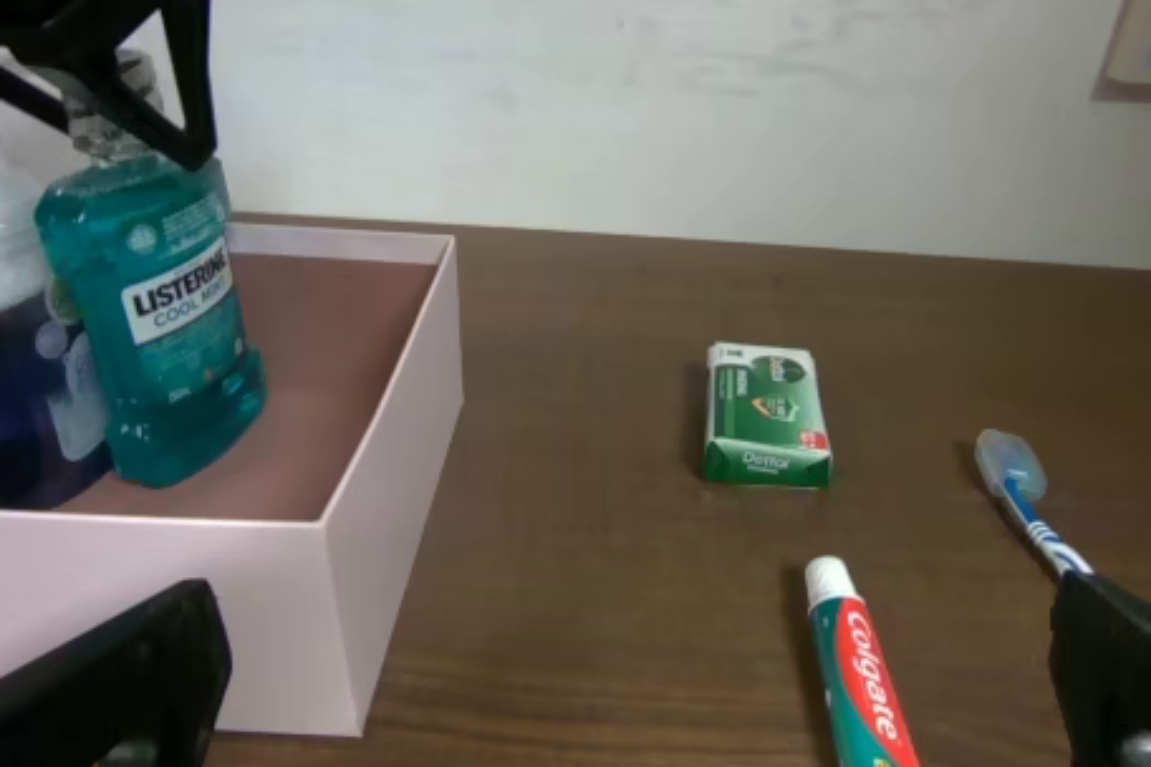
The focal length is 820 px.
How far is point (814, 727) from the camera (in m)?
0.270
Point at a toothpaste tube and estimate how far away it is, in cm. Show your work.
Position in the image: (864, 710)
Edges: (823, 683), (884, 665)
Apparent span = √((884 - 823)² + (683 - 665)²) = 64 px
True span ≈ 2.1 cm
Depth = focal length × true span / apparent span = 820 × 2.1 / 64 = 26.9 cm
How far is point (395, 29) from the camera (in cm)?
56.1
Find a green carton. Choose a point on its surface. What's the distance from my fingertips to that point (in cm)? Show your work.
Where the fingertips would meet: at (617, 625), depth ≈ 9.5 cm
Green carton: at (768, 450), depth ≈ 36.5 cm
Forward = object depth - fingertip depth = 36.5 - 9.5 = 27.0 cm
Right of the fingertips ≈ 6.7 cm
Down from the fingertips ≈ 2.1 cm
Total distance = √(forward² + right² + down²) = √(27.0² + 6.7² + 2.1²) = 27.9 cm
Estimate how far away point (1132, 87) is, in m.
0.575
